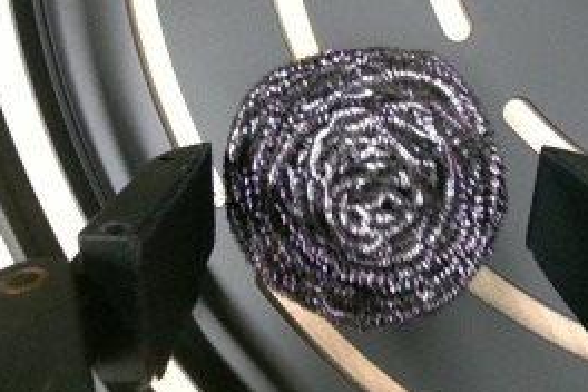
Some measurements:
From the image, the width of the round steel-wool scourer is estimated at 2.0 inches.
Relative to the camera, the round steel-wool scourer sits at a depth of 3.4 inches.
